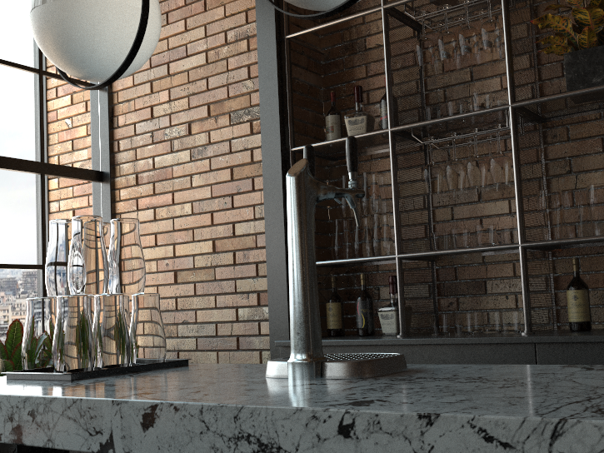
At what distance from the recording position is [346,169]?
388 centimetres

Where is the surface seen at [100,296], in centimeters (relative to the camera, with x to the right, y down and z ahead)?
(-54, 19, 198)

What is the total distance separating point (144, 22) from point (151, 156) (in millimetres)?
2366

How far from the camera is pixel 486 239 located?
305 cm

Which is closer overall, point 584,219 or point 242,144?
point 584,219

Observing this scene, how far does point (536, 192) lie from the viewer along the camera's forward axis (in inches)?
123

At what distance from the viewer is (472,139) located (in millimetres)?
3315

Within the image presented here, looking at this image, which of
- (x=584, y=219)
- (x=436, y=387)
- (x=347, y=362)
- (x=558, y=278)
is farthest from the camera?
(x=558, y=278)

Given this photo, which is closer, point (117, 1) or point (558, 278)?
point (117, 1)

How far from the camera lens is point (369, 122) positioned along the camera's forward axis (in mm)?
3551

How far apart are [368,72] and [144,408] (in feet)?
9.33

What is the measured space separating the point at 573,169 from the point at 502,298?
2.14ft

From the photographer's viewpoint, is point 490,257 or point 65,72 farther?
point 490,257

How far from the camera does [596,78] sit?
284cm

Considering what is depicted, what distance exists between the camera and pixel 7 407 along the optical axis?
5.05ft

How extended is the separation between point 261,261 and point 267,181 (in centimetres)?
40

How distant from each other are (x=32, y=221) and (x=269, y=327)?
4.71 feet

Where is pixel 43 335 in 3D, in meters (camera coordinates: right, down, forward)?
(-0.67, 0.28, 1.93)

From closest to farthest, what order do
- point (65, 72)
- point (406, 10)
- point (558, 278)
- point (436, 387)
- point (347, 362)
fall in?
point (436, 387) → point (347, 362) → point (65, 72) → point (558, 278) → point (406, 10)

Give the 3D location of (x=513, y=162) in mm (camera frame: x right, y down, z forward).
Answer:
(856, -258, 2968)

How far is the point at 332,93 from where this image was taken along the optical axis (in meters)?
3.75

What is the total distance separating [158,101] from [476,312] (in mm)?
2118

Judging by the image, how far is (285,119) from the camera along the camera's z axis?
3682 millimetres
